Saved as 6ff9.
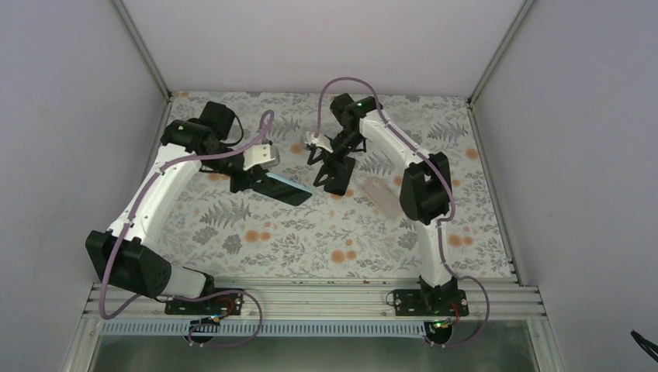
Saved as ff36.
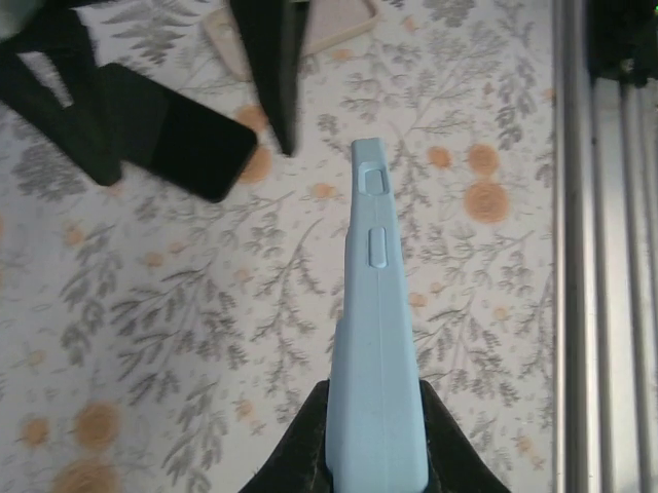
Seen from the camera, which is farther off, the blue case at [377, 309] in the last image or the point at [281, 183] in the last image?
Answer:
point at [281, 183] in the last image
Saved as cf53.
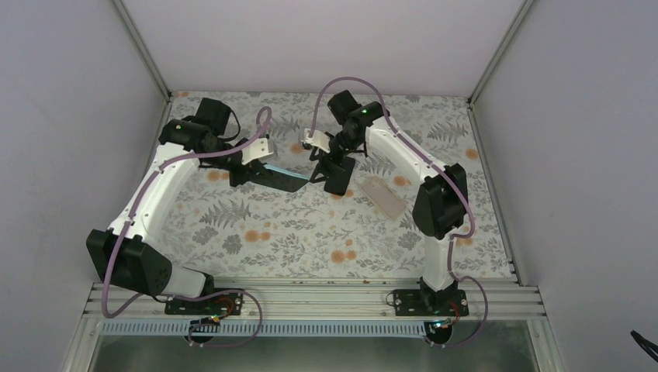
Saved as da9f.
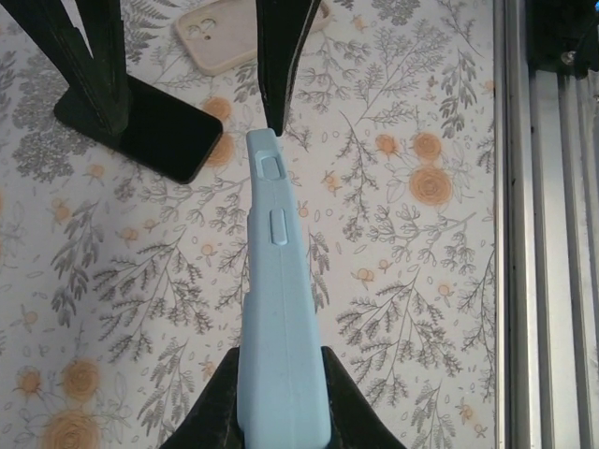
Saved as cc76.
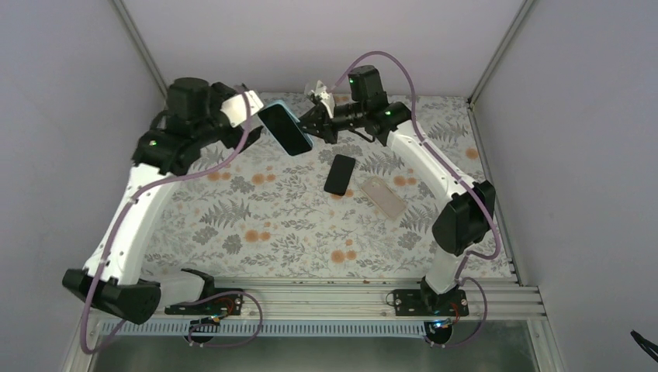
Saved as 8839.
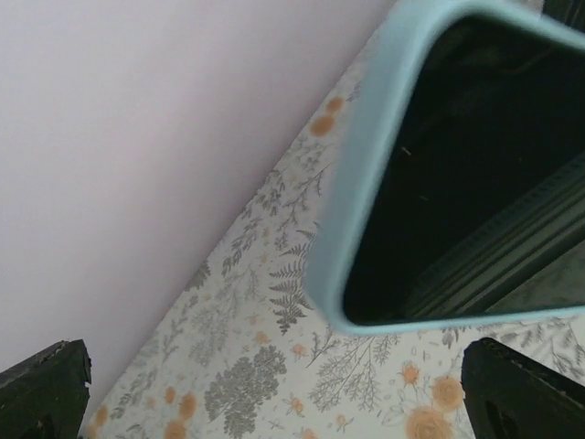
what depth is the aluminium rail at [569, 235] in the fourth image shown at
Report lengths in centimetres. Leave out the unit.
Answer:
37.8
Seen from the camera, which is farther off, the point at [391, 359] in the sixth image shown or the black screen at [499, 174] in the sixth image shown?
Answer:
point at [391, 359] in the sixth image shown
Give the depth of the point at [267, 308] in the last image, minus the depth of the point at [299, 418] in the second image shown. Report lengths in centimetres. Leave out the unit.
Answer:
45.8
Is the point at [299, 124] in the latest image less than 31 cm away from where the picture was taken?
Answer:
no
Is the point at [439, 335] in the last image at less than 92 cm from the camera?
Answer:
yes
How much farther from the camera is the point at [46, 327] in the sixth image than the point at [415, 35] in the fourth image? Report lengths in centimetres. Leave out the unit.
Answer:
6.8
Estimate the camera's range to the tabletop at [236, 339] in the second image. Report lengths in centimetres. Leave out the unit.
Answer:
33.2
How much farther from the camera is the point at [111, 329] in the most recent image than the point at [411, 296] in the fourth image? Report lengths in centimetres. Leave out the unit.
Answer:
22.7
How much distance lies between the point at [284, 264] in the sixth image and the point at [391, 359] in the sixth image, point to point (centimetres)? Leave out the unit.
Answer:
19.0
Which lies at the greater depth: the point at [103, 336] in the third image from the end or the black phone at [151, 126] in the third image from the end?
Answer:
black phone at [151, 126] in the third image from the end
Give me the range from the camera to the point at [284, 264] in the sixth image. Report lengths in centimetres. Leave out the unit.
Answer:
55.1
